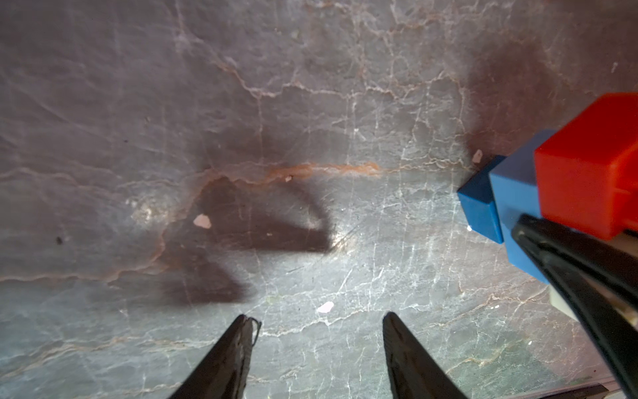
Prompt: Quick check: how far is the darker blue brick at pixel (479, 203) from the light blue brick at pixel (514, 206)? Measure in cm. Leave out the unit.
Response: 1.7

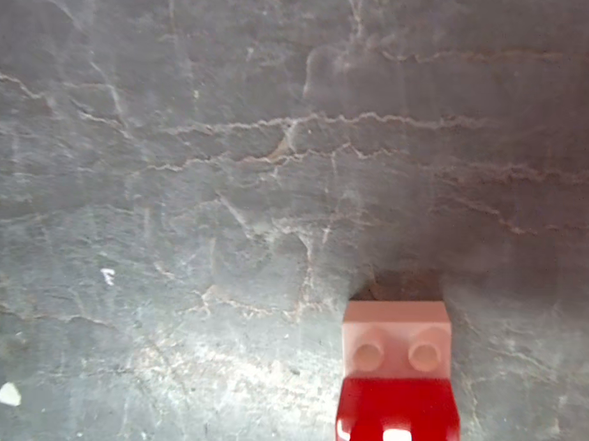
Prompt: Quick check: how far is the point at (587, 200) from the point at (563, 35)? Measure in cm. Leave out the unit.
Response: 4.6

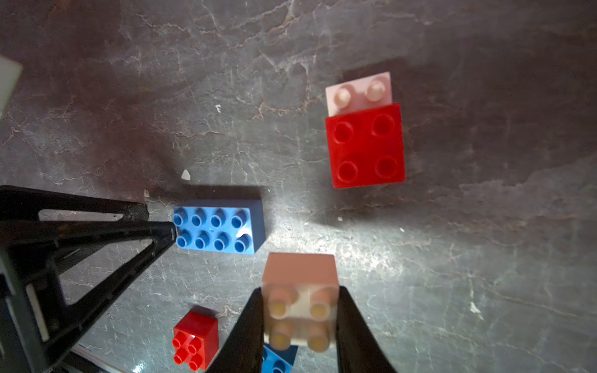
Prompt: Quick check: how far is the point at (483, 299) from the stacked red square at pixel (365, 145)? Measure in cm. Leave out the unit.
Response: 12.1

